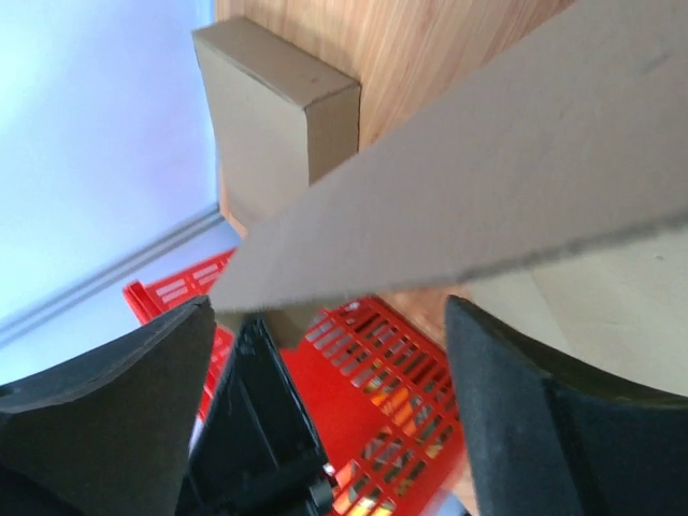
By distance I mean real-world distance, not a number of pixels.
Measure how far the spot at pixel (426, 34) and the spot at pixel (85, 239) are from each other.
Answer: 651 millimetres
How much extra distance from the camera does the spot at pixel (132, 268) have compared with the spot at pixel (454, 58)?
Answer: 543 millimetres
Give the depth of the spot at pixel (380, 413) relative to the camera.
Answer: 471 millimetres
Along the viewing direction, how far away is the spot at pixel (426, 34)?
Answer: 329 millimetres
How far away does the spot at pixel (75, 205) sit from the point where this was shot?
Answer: 669 millimetres
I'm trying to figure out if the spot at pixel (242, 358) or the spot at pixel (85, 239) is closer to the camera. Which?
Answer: The spot at pixel (242, 358)
